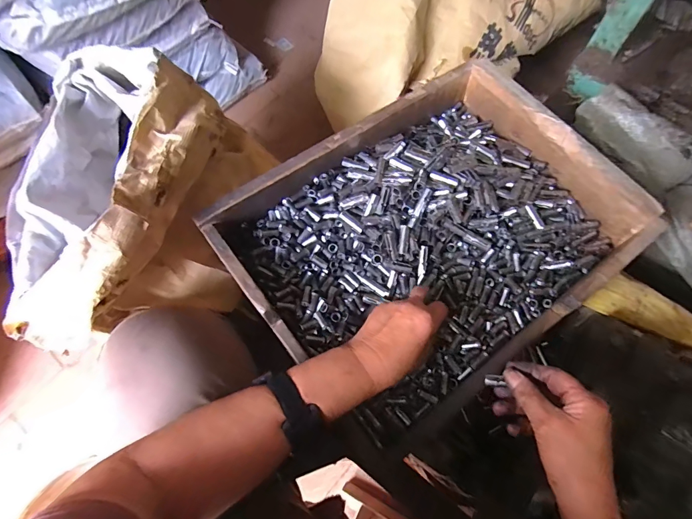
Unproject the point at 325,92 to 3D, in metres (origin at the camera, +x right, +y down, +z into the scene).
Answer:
(-0.043, -0.364, 0.853)

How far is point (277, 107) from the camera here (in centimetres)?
106.6

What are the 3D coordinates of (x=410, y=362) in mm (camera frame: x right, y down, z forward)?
(67, 107, 398)

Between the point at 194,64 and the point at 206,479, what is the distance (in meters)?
0.990

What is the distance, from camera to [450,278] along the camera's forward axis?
1.667 feet

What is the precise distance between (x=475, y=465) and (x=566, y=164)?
16.41 inches

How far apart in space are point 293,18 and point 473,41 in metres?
0.745

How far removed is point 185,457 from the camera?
1.043 ft

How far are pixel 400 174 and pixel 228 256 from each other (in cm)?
23.7

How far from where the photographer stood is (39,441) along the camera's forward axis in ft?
2.761

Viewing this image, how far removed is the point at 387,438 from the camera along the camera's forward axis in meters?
0.424

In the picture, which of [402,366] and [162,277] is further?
[162,277]

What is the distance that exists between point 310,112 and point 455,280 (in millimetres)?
725

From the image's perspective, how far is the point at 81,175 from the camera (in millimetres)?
595

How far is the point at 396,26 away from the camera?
0.687 metres

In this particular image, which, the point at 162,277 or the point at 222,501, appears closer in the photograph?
the point at 222,501

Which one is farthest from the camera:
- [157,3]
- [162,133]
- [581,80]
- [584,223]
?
[157,3]

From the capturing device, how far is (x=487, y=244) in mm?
500

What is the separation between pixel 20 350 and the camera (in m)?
0.830

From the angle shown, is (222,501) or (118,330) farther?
(118,330)

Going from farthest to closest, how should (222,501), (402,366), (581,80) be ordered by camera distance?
1. (581,80)
2. (402,366)
3. (222,501)

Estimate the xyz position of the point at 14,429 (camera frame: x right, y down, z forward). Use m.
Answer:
(-0.660, 0.339, 0.819)

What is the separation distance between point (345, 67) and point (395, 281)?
48.0 cm
